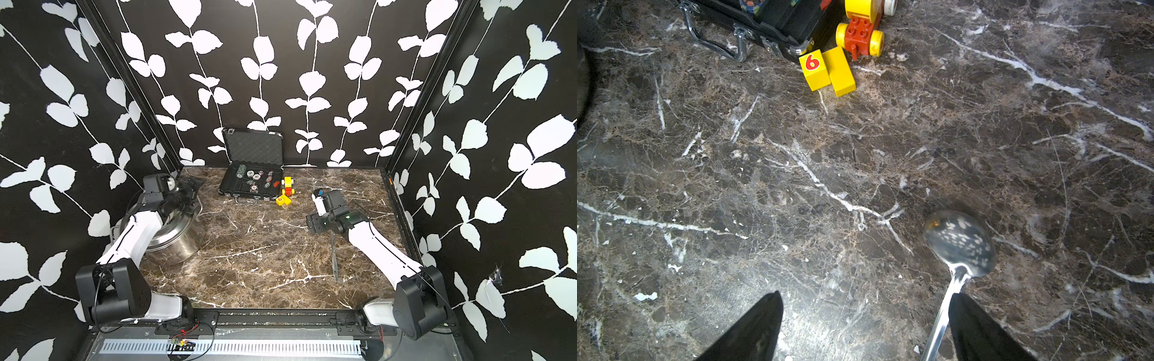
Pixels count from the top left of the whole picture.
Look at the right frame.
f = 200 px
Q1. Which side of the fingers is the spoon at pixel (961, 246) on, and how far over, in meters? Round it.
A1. About 0.10 m right.

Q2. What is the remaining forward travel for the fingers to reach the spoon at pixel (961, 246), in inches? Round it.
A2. Approximately 4 in.

